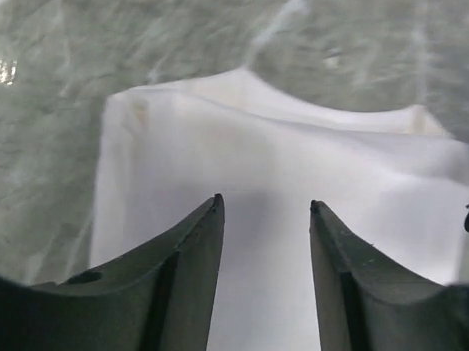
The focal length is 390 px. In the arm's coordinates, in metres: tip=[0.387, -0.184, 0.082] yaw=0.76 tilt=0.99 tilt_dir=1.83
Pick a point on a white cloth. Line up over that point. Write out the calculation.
White cloth: pixel (184, 141)
Where the gripper would land: (197, 189)
Gap right in the image: about -0.007 m
Gap up in the image: about 0.023 m
Image right, in the arm's axes = (cos(yaw), sin(yaw)) = (cos(0.76), sin(0.76)) = (0.725, 0.689)
Image up, in the arm's axes = (-sin(yaw), cos(yaw)) = (-0.689, 0.725)
Move = gap right * image right + gap up * image up = -0.007 * (0.725, 0.689) + 0.023 * (-0.689, 0.725) = (-0.021, 0.012) m
Goal = tip + move = (0.387, -0.184) + (-0.021, 0.012) = (0.366, -0.172) m
Distance to move = sqrt((-0.021)^2 + 0.012^2) = 0.024 m
Lined up before the move (within 0.02 m)? 0.024 >= 0.02, so no
